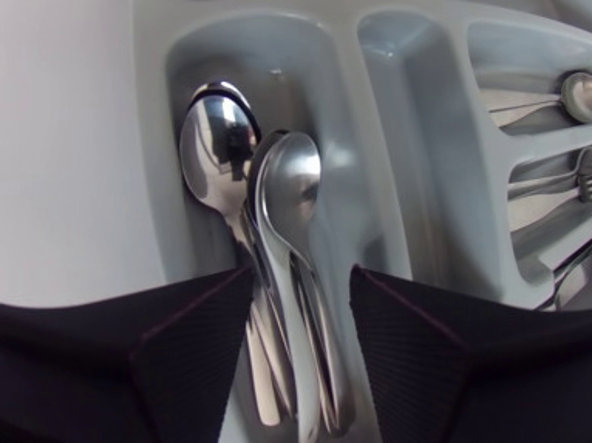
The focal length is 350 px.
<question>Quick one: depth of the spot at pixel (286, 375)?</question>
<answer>13 cm.</answer>
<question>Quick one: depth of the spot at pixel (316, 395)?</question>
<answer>13 cm.</answer>
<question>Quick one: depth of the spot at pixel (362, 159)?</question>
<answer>11 cm.</answer>
